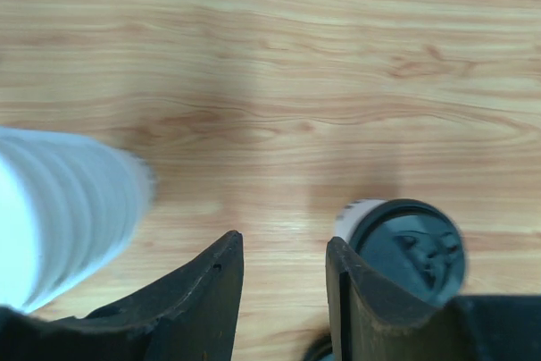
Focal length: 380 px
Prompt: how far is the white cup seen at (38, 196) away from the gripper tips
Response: I'd put it at 0.095 meters.

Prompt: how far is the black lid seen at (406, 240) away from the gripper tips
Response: I'd put it at 0.139 meters.

